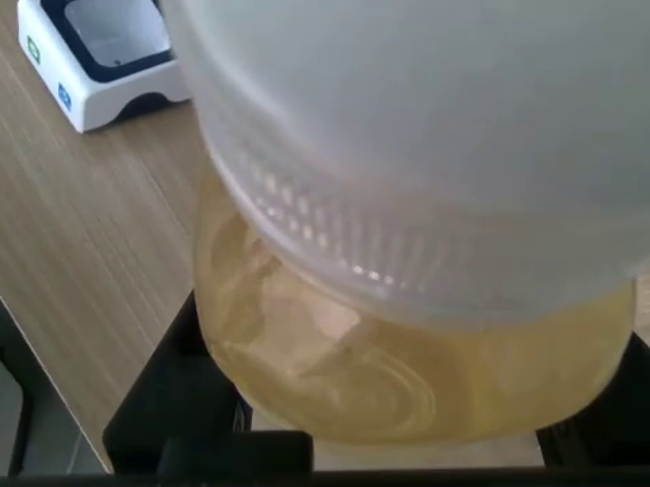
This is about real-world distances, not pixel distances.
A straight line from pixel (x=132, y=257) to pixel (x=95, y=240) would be 1.2in long.
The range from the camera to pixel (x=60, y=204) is 13.5in.
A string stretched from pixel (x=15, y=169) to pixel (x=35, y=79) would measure 3.3in.
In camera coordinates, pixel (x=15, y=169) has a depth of 13.3in.
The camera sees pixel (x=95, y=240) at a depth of 13.6in.
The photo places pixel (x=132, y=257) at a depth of 13.9in.
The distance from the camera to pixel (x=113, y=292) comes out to 13.3in.
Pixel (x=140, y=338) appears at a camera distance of 13.2in.
